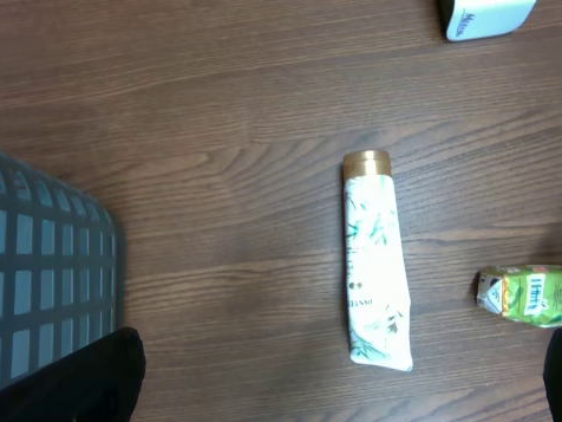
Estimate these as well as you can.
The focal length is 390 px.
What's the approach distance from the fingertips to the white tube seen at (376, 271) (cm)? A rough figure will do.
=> The white tube seen at (376, 271) lies ahead of the gripper tips, along the gripper axis, by 23 centimeters.
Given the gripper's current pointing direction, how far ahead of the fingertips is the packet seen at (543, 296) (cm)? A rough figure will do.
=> The axial distance from the jaws to the packet seen at (543, 296) is 21 centimeters.
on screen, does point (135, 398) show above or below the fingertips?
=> Point (135, 398) appears below the fingertips in the image.
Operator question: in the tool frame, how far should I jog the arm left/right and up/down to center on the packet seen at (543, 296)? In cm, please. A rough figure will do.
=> The in-plane displacement from the gripper axis to the packet seen at (543, 296) amounts to 19 centimeters right and 15 centimeters down.
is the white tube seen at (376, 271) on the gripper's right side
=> Yep
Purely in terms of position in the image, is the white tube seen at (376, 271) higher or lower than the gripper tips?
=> The white tube seen at (376, 271) is higher in the image.
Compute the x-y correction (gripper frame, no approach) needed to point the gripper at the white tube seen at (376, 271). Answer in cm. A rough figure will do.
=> To center the white tube seen at (376, 271) on the tool axis, the gripper moves 4 centimeters right and 13 centimeters down.
